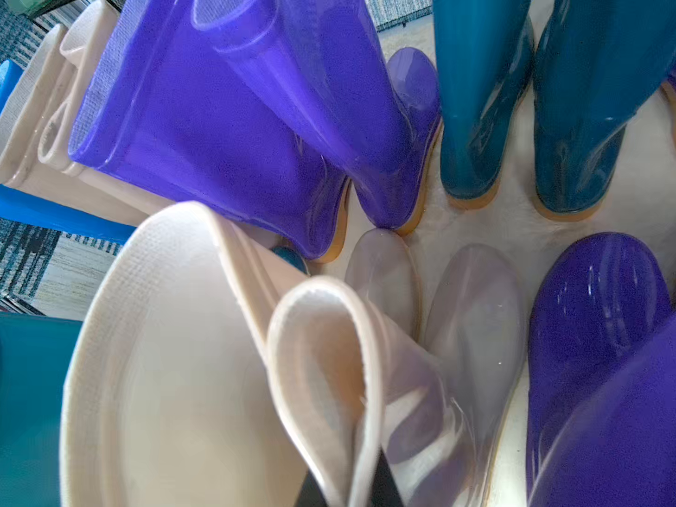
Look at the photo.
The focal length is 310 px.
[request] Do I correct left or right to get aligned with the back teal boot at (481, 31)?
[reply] right
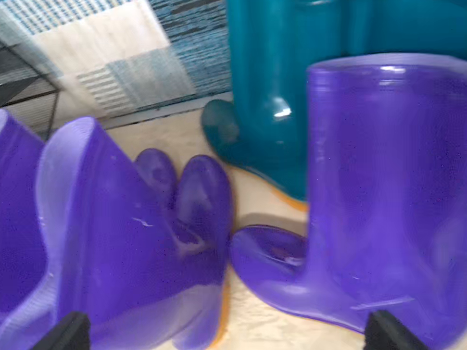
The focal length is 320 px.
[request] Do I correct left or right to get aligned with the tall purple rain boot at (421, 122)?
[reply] right
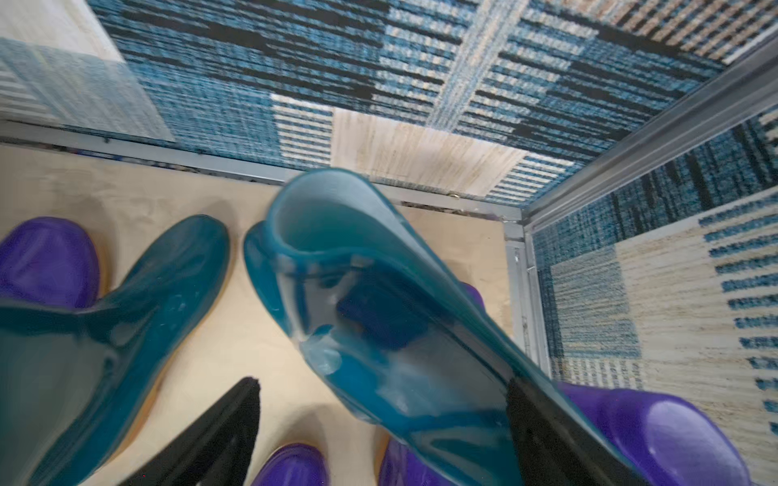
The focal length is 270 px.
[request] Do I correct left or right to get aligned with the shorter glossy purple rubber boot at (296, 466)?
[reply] left
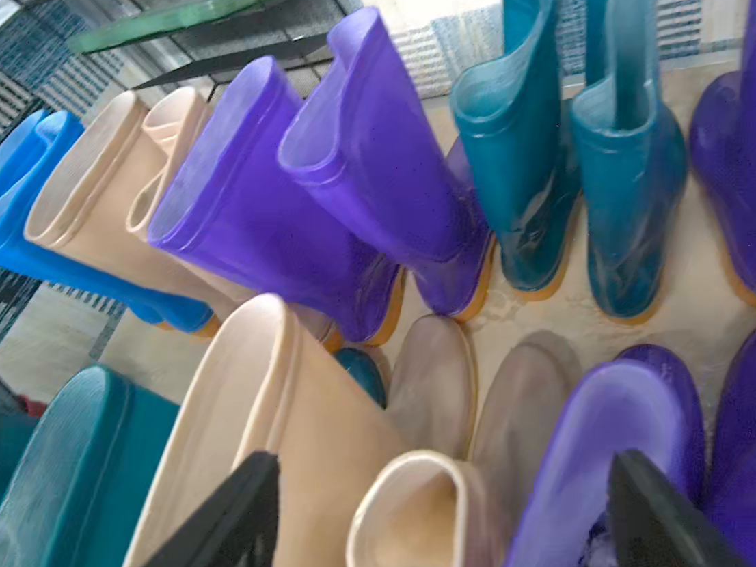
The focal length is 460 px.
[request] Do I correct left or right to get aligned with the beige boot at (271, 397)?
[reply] left
